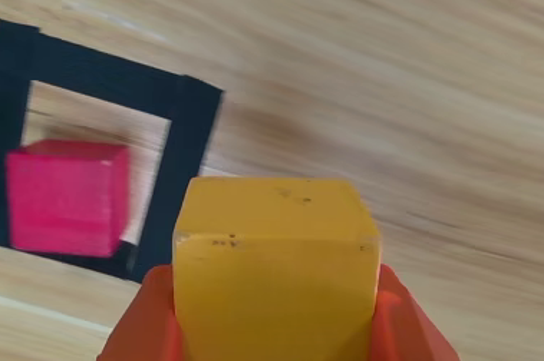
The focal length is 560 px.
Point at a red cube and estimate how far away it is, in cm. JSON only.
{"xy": [69, 196], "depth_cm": 22.4}
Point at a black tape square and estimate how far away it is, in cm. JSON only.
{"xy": [10, 85], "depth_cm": 24.8}
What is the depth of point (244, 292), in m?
0.12
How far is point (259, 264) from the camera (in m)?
0.11
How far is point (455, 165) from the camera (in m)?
0.26
